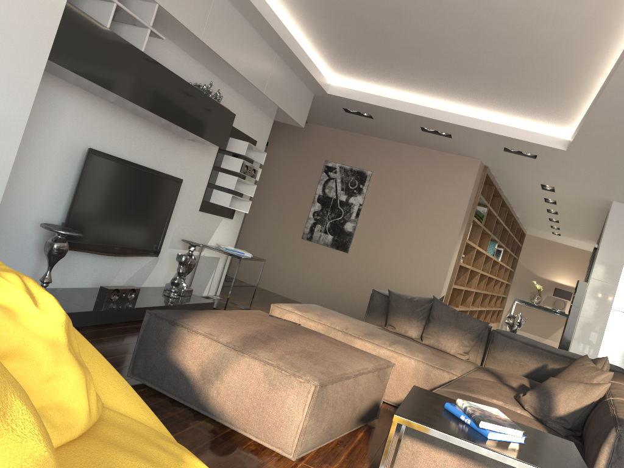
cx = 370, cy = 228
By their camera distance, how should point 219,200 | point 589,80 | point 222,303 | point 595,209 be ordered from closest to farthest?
point 589,80 → point 219,200 → point 222,303 → point 595,209

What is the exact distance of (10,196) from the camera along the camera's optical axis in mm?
3193

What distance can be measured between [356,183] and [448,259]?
167 centimetres

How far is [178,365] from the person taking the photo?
260 cm

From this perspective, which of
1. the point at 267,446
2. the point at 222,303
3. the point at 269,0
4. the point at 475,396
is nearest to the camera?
the point at 267,446

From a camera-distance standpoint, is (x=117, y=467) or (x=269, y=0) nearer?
(x=117, y=467)

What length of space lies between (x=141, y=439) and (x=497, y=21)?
3239 millimetres

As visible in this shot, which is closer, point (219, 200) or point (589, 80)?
point (589, 80)

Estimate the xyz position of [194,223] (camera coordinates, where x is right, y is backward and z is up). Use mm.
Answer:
(-1711, -5186, 46)

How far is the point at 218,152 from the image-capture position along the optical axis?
17.1 ft

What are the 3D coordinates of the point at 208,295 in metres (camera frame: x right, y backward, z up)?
(-1.78, -5.85, -0.73)

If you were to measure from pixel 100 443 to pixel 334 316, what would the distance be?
120 inches

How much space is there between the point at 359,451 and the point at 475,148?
14.3 ft

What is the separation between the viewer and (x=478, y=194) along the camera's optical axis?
7090mm

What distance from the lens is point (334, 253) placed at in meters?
7.41

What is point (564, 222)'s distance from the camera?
982cm

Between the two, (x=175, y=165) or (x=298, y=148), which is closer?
(x=175, y=165)

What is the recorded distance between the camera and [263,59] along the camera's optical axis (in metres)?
4.80

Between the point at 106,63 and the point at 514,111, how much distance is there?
3614 mm

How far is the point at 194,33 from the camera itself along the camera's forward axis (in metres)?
3.78

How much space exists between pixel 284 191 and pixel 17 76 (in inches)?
207

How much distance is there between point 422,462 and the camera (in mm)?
2215

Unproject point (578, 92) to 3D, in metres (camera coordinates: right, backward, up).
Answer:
(1.66, -4.28, 1.09)
